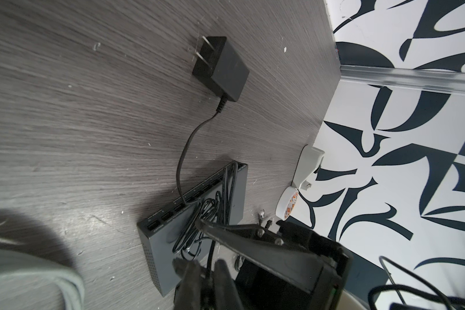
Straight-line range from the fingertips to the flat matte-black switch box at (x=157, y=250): 11.2 cm.
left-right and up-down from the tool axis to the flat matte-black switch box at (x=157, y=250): 4.5 cm left and 7.1 cm down.
